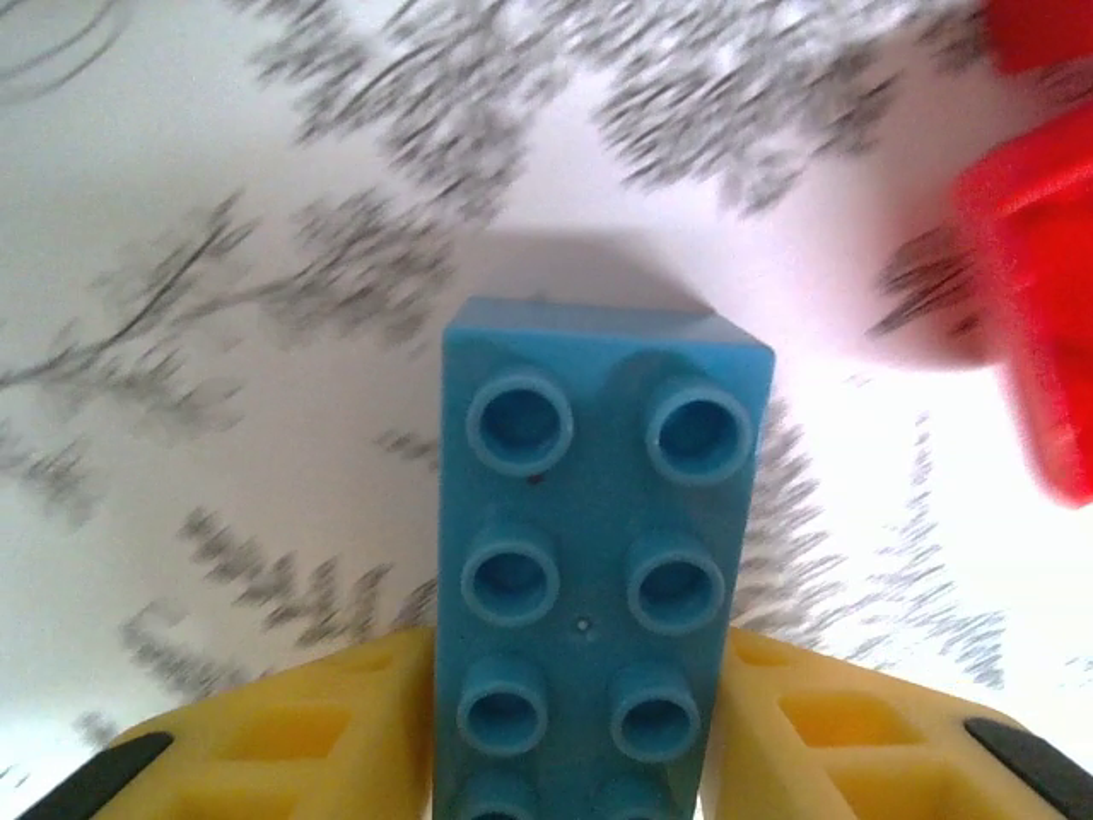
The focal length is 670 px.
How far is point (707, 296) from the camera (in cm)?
8.0
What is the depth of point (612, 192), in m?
0.076
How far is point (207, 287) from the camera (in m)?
0.078
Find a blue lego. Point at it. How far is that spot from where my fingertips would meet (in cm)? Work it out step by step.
Where the fingertips would meet: at (565, 654), depth ≈ 9.4 cm
Blue lego: at (602, 426), depth ≈ 6.6 cm
Forward = object depth − fingertip depth = 6.6 − 9.4 = -2.8 cm
Right of the fingertips ≈ 0.3 cm
Down from the fingertips ≈ -3.3 cm
Distance = √(forward² + right² + down²) = √((-2.8)² + 0.3² + (-3.3)²) = 4.3 cm
